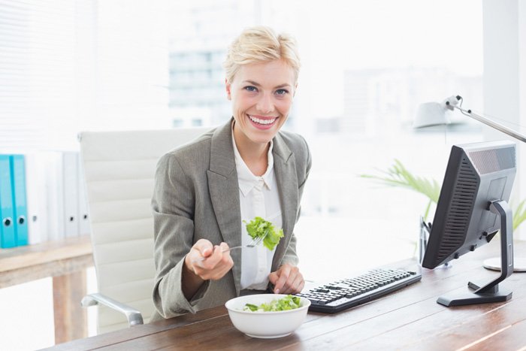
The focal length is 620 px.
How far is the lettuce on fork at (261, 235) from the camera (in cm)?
144.5
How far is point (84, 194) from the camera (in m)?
3.051
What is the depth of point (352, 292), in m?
1.656
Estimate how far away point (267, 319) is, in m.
1.277
